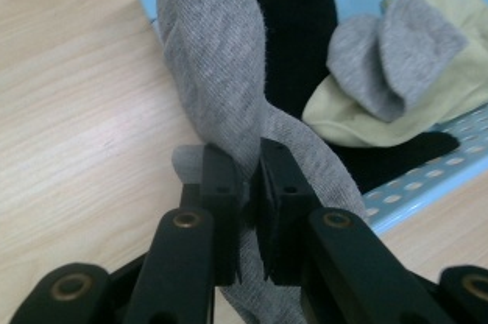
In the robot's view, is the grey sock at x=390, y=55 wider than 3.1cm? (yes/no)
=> yes
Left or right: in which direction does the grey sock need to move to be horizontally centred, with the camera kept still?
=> left
